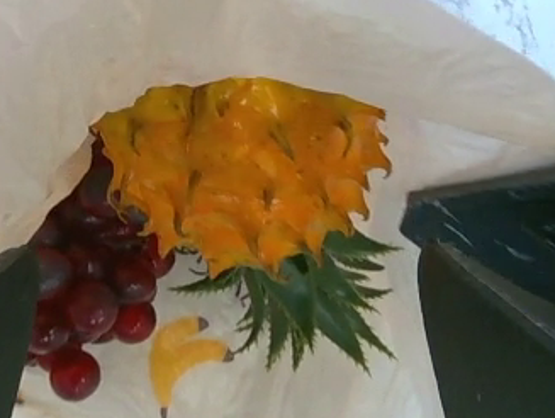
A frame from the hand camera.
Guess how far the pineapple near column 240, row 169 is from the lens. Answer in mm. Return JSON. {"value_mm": 202}
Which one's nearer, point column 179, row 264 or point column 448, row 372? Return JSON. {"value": "point column 448, row 372"}
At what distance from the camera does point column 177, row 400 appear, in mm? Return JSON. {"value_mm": 316}
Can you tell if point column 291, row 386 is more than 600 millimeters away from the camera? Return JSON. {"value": false}
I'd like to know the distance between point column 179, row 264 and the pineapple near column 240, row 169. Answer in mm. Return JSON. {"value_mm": 131}
